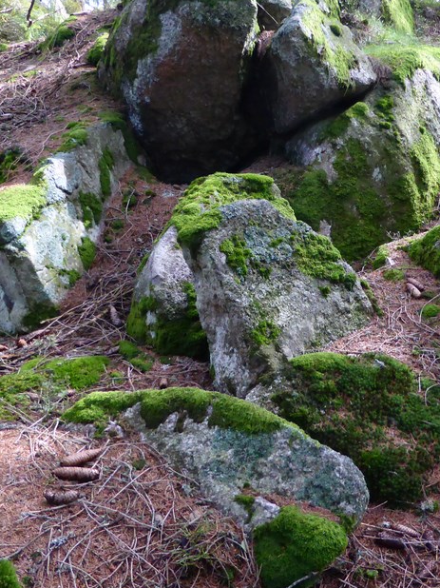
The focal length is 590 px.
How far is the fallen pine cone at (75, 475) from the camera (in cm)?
285.7
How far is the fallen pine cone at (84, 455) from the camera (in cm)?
297.5
